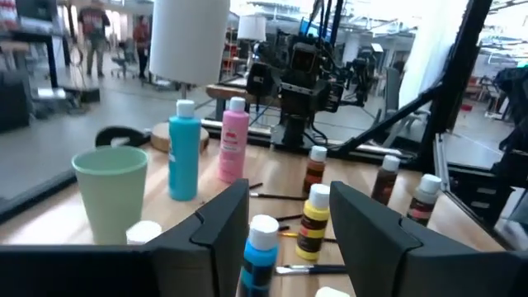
Input: If this picture were rotated 90 degrees counterclockwise, which of the small dark blue bottle at (261, 250) or the light blue bottle at (184, 124) would be further left?
Output: the light blue bottle
Input: Stretching a string straight from the camera to each, which of the small dark blue bottle at (261, 250) or the brown bottle at (388, 173) needs more string?
Output: the brown bottle
Input: Someone faces the lens and wants the brown bottle at (388, 173). Starting from the light blue bottle at (184, 124), which way should they reach, their left or right?
Output: left
Input: If the brown bottle at (388, 173) drifted to the left in the image, would it gain clearance from the small dark blue bottle at (261, 250)?
Output: no
Input: If the light blue bottle at (184, 124) were shoved to the right across the picture, would it head toward the middle or the edge?
Output: the middle
